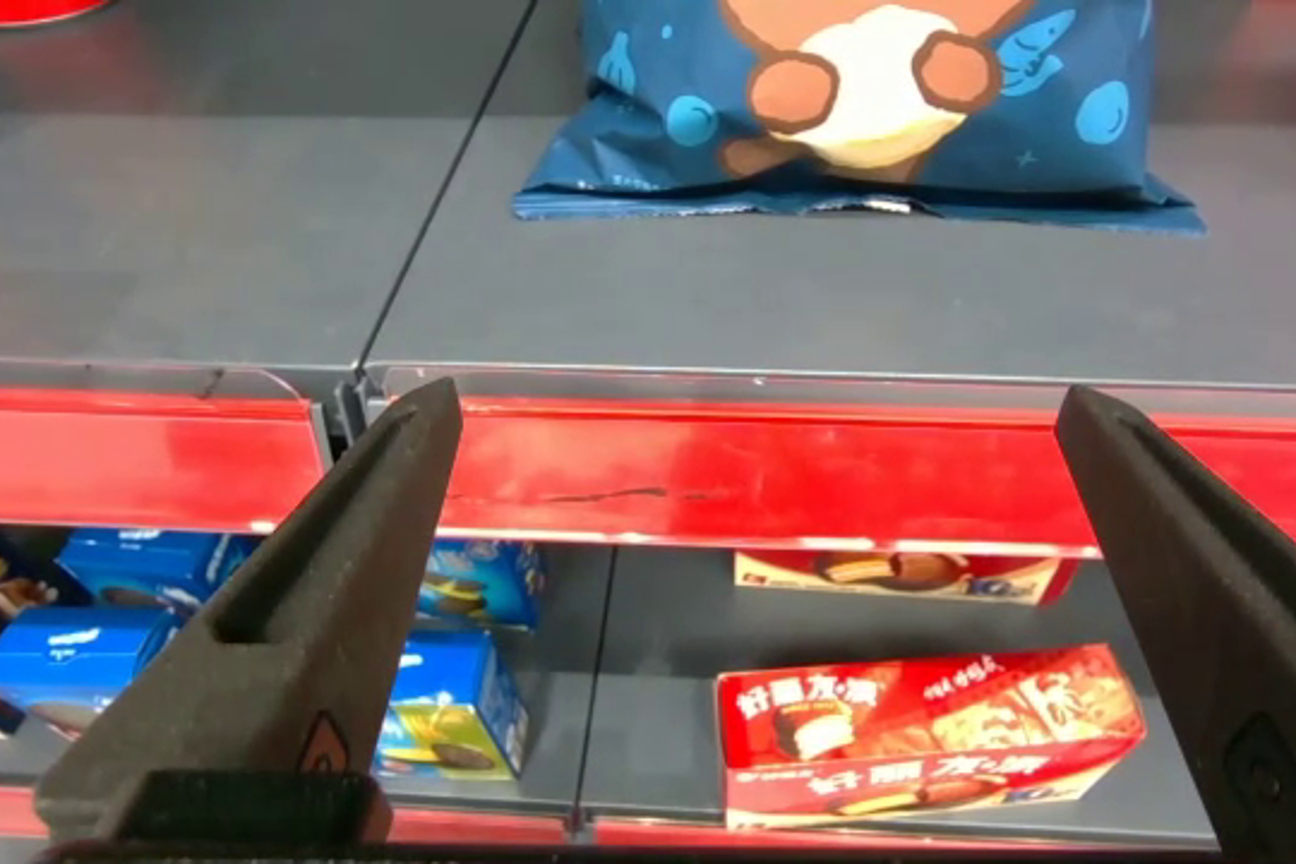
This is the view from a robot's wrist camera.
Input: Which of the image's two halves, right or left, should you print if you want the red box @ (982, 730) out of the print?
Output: left
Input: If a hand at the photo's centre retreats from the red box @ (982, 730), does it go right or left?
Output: left
